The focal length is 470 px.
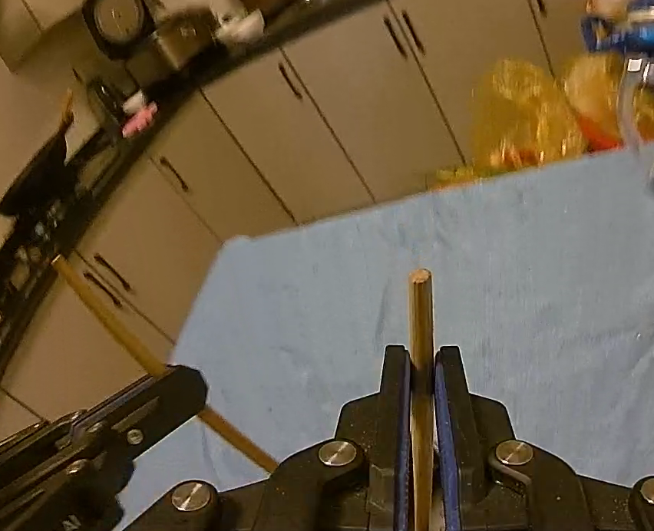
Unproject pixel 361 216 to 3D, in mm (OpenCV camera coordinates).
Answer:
(39, -57, 543)

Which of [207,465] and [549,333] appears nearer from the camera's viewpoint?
[549,333]

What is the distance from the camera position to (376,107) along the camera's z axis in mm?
1422

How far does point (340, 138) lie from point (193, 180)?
510mm

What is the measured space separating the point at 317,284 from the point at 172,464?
24.8 cm

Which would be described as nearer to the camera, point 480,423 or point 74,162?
point 480,423

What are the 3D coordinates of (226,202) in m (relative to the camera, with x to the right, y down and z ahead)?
(-0.346, -0.206, 1.567)

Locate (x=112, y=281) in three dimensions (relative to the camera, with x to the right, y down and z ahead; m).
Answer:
(-0.557, 0.046, 1.128)

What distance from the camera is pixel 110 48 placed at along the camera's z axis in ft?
4.798

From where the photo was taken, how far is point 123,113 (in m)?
1.623

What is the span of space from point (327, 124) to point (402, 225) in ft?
3.640

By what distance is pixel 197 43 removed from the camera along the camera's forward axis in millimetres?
1454

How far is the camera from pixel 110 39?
1444mm

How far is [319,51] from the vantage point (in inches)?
51.99

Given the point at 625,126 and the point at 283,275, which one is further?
the point at 283,275

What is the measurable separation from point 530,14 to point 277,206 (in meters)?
1.148

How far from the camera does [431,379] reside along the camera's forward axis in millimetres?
115

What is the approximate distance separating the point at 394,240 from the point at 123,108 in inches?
59.81

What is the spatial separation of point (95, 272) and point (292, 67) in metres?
0.839

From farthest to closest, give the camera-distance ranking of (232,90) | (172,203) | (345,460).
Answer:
(232,90) > (172,203) > (345,460)

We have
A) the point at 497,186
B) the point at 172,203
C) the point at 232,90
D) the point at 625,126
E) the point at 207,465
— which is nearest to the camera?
the point at 625,126

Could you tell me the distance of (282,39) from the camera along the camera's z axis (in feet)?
4.324

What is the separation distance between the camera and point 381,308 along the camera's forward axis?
431mm
